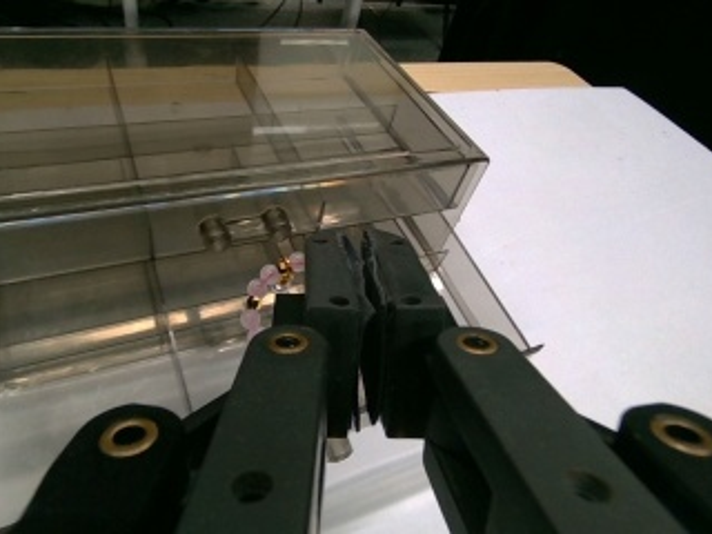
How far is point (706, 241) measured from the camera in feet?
1.330

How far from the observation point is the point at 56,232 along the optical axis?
0.513ft

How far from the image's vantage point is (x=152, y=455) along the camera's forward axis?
5.6 cm

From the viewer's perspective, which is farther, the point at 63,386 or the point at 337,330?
the point at 63,386

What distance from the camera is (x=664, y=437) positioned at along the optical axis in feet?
0.203

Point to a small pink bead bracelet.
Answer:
(265, 292)

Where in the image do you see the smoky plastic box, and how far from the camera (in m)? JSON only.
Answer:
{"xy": [172, 145], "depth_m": 0.235}

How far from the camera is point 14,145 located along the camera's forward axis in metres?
0.215

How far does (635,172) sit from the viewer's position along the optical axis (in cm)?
45.3

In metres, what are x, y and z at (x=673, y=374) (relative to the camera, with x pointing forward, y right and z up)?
(0.301, 0.189, -0.065)

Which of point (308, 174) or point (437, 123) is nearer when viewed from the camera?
point (308, 174)

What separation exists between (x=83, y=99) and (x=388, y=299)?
225mm

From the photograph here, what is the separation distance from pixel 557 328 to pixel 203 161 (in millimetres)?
226

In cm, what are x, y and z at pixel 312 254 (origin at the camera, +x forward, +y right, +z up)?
(10.0, -0.9, 0.3)

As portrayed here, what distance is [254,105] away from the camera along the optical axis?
0.883 feet

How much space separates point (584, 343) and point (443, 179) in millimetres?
149

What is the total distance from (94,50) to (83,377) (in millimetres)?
162

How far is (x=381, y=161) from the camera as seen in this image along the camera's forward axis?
0.210 metres

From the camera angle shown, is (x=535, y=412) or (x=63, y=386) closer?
(x=535, y=412)
